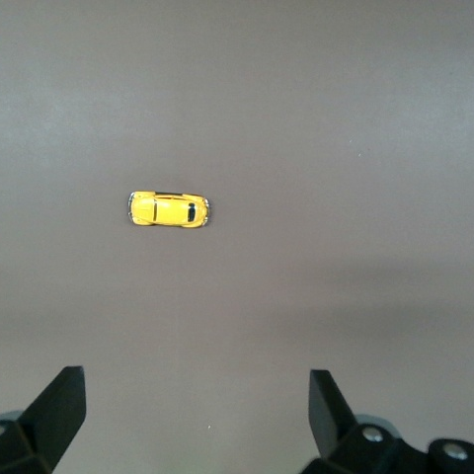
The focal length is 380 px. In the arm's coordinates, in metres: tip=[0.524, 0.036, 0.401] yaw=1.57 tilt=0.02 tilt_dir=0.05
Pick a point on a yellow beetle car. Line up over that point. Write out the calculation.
Yellow beetle car: pixel (151, 207)
Going straight down, the gripper lands at: (215, 241)
Offset right in the picture ≈ -0.084 m
Offset up in the picture ≈ 0.052 m
Picture right, in the arm's axes = (cos(yaw), sin(yaw)) = (cos(1.57), sin(1.57)) = (0.001, 1.000)
Picture up, in the arm's axes = (-sin(yaw), cos(yaw)) = (-1.000, 0.001)
Move = offset right × picture right + offset up × picture up = -0.084 × (0.001, 1.000) + 0.052 × (-1.000, 0.001) = (-0.052, -0.084) m
New position = tip + move = (0.524, 0.036) + (-0.052, -0.084) = (0.472, -0.048) m
Distance to move = √((-0.052)² + (-0.084)²) = 0.099 m
Lined up before the move (within 0.02 m)? 0.099 ≥ 0.02, so no
